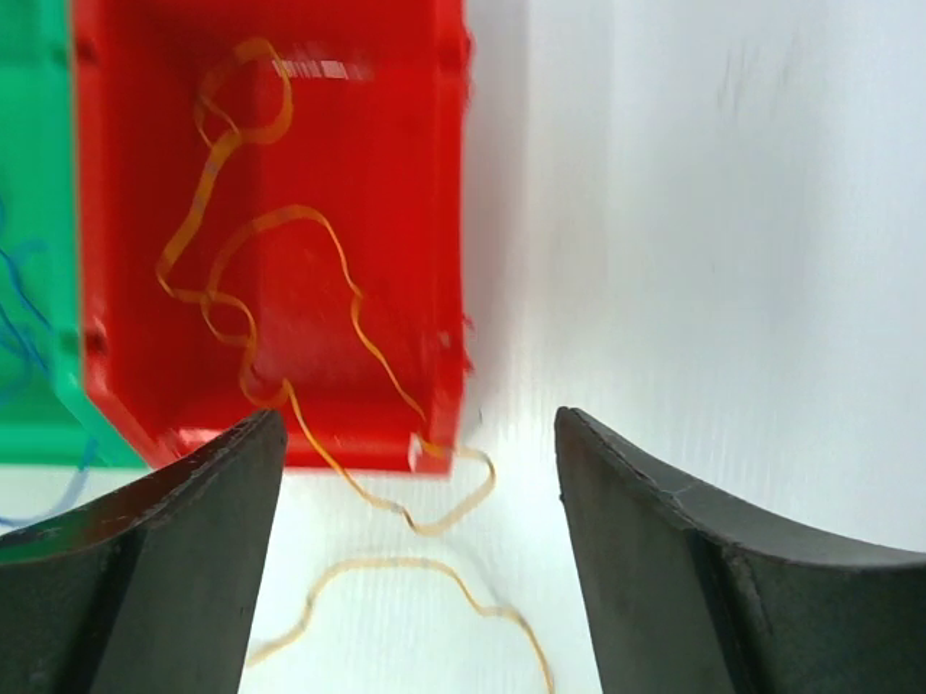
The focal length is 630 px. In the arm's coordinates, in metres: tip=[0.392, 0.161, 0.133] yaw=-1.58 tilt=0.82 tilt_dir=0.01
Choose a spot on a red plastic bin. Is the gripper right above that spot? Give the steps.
Red plastic bin: at (363, 159)
Going straight down, the gripper lands at: (421, 384)
Gap right in the image ~ -0.026 m
Gap up in the image ~ 0.089 m
Image right, in the arm's axes = (cos(yaw), sin(yaw)) = (cos(-1.58), sin(-1.58)) = (-0.009, -1.000)
Image up, in the arm's axes = (-sin(yaw), cos(yaw)) = (1.000, -0.009)
Move = gap right * image right + gap up * image up = -0.026 * (-0.009, -1.000) + 0.089 * (1.000, -0.009) = (0.089, 0.025) m
New position = tip + move = (0.392, 0.161) + (0.089, 0.025) = (0.481, 0.186) m
Length of the move = sqrt(0.089**2 + 0.025**2) = 0.092 m
Lined up (within 0.02 m)? 0.092 >= 0.02, so no
